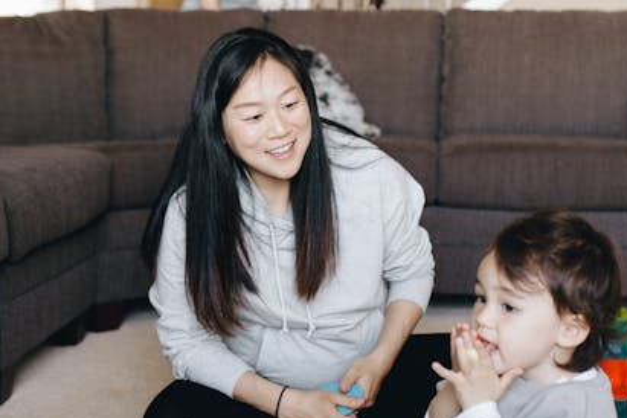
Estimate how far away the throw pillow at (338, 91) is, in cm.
305.1
